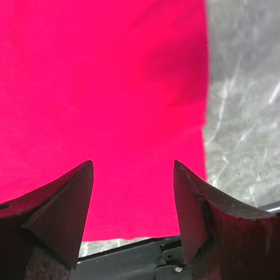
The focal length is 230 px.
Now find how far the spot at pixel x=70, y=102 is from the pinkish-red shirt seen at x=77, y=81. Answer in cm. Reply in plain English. approx 2.1 centimeters
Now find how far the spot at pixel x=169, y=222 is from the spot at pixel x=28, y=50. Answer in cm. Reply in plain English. approx 24.2 centimeters
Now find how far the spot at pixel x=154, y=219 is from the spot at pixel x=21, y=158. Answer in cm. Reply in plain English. approx 16.9 centimeters
